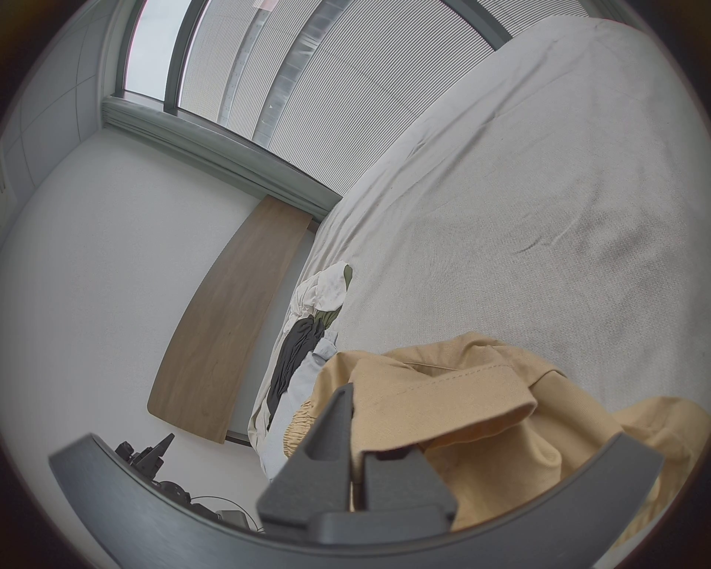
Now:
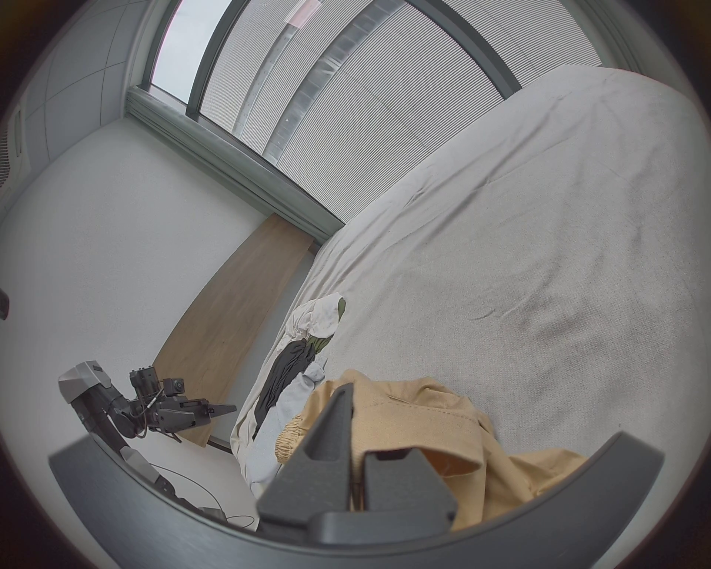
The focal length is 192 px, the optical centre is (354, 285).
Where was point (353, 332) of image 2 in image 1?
[364, 297]
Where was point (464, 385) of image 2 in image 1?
[521, 336]
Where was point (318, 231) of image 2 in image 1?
[316, 207]
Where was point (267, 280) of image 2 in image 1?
[269, 263]
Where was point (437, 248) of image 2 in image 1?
[452, 188]
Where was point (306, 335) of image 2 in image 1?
[312, 310]
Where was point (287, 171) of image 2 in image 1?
[276, 150]
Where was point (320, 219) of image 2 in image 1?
[316, 195]
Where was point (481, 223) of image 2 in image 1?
[499, 153]
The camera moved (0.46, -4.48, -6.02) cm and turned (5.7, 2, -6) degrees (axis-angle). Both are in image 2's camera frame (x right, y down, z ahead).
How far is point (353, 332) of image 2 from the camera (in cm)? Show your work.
In image 1: (364, 297)
Lens distortion: small
Corrected for the turn = (364, 297) rotated by (-5.7, -2, 6) degrees = (355, 317)
Shift in y = 317 - 332 = -15 px
Pixels from centre = 317 - 285 = 32 px
Depth = (focal length * move down - pixels from centre * move ahead) / shift = (192 * (-4.48) - 32 * (-6.02)) / (-15) = (-860.16 - (-192.64)) / (-15) = -667.52 / (-15) = 44.5 cm
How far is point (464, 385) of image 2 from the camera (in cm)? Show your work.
In image 1: (521, 336)
Lens distortion: too large to triangulate
Depth by eye: about 18.8 cm
